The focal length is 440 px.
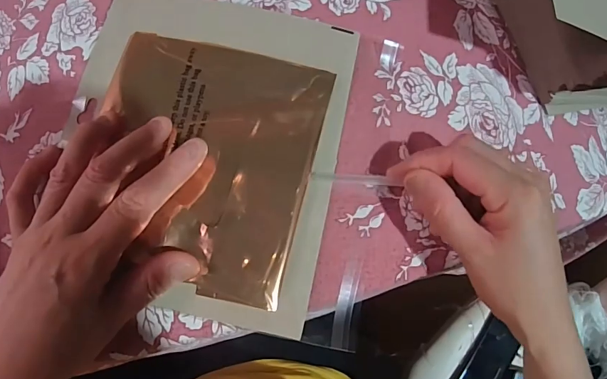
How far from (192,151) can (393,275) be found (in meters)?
0.133

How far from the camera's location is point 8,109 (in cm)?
23.1

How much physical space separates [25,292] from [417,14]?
303mm

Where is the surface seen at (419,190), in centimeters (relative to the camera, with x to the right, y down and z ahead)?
(6.2, 0.0, 22.9)

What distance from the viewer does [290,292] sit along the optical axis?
0.230 meters

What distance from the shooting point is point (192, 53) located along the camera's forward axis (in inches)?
9.85

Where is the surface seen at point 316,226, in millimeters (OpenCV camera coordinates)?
(7, 21, 243)

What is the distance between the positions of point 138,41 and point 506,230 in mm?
237

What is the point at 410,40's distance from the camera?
0.945ft

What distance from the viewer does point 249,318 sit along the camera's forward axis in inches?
8.92

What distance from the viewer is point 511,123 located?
28.9 centimetres

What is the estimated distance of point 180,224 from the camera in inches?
9.21

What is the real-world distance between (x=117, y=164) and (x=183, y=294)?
3.10 inches

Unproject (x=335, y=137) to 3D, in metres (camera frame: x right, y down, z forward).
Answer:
(0.019, -0.031, 0.260)

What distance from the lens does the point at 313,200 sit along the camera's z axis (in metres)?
0.246

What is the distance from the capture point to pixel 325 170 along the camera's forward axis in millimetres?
253
